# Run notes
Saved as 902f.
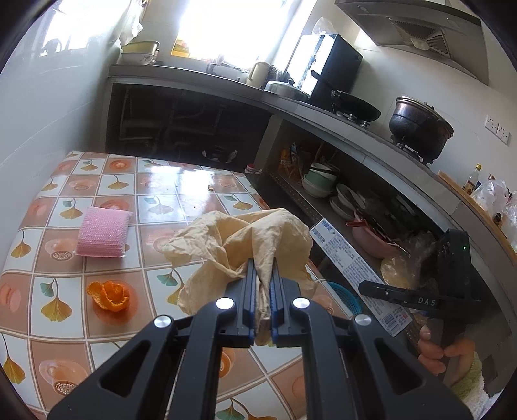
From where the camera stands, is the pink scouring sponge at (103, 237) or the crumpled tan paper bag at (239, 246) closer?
crumpled tan paper bag
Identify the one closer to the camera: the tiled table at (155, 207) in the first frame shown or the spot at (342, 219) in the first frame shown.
tiled table at (155, 207) in the first frame shown
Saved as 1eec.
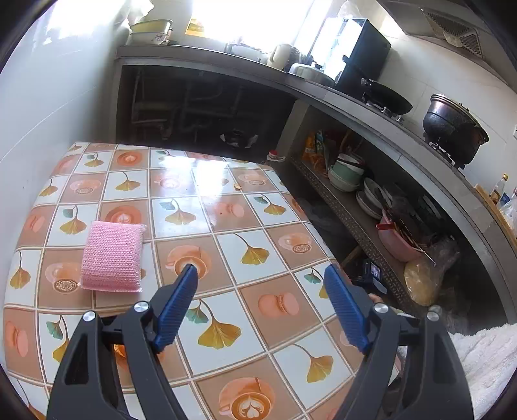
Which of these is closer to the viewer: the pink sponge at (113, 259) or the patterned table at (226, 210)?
pink sponge
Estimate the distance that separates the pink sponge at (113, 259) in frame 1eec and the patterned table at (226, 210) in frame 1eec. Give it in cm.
22.8
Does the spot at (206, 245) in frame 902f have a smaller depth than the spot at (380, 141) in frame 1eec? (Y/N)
Y.
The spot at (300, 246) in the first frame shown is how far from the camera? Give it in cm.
13.9
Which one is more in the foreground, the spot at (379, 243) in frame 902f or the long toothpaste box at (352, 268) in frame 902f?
long toothpaste box at (352, 268) in frame 902f
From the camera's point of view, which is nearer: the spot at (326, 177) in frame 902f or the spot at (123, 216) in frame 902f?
spot at (123, 216) in frame 902f
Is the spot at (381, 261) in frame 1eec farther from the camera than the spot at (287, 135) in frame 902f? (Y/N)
N.
